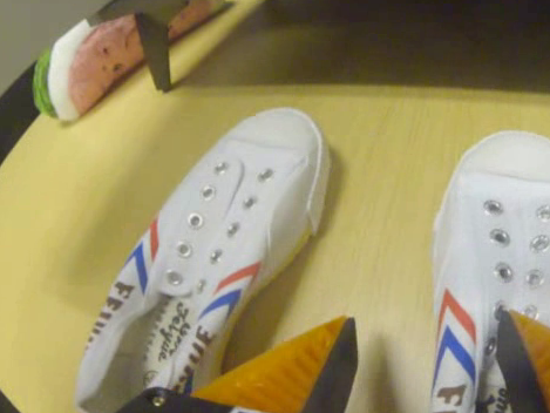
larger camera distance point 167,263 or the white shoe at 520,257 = Point 167,263
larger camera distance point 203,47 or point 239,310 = Point 203,47
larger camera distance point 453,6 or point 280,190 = Point 453,6
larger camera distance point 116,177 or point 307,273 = Point 116,177
